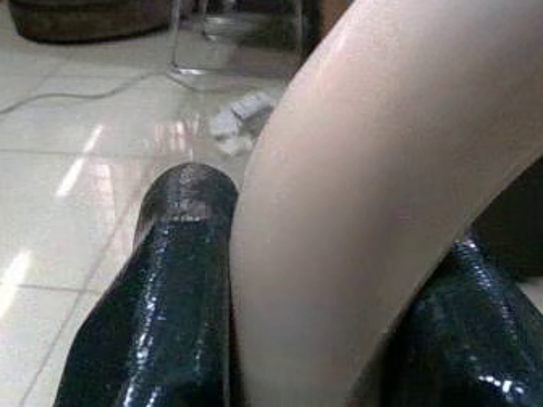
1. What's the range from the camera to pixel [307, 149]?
6.2 cm.
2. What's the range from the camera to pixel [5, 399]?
103.0 cm.
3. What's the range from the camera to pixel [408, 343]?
6.8 cm.
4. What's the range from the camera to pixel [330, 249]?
6.3 cm.
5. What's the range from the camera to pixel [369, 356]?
7.0 cm.
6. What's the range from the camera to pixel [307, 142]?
6.3 cm.
